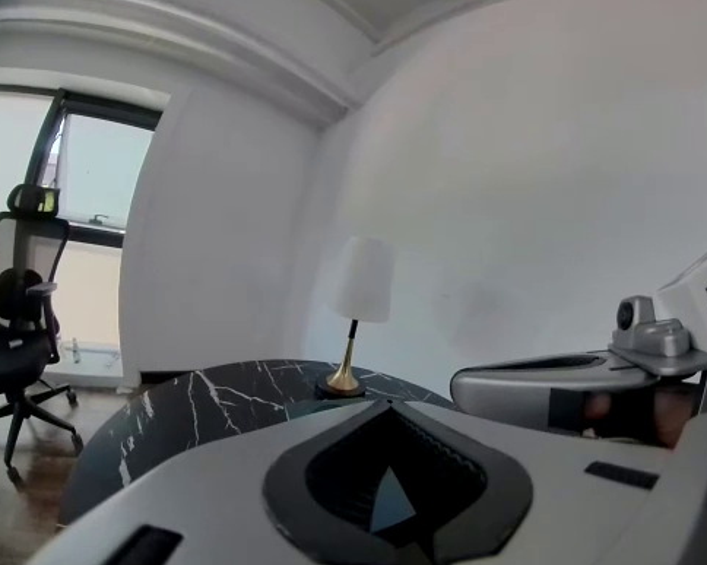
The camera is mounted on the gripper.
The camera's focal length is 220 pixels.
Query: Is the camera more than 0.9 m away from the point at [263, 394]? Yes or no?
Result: No.
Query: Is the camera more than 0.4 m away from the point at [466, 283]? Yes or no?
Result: Yes.
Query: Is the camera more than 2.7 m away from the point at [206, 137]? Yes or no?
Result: No.
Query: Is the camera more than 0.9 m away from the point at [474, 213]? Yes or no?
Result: No.
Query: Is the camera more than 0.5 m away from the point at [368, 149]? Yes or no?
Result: Yes.
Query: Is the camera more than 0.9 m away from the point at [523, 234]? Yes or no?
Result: No.
